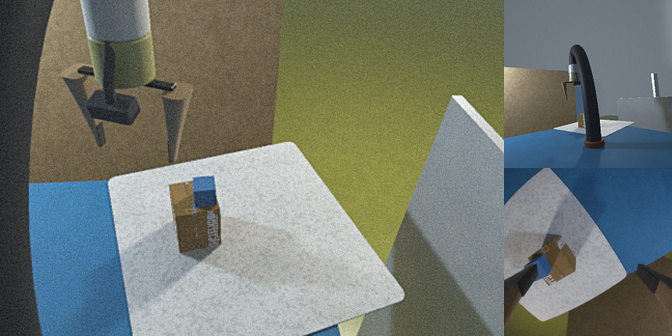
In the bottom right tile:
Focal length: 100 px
What's the sideways correction so the jaws line up with the box located at (557,259)? (Unit: metres) Format: JSON Positive means left. Answer: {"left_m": 0.055}
left or right to line up w/ the cube located at (541,266)? Format: JSON Answer: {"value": "left"}
Tell me how much farther the gripper must advance to line up with the cube located at (541,266). (Unit: metres) Format: JSON Answer: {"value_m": 0.064}
After going 0.05 m forward, am I still short of the box located at (557,259)? Format: JSON Answer: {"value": true}
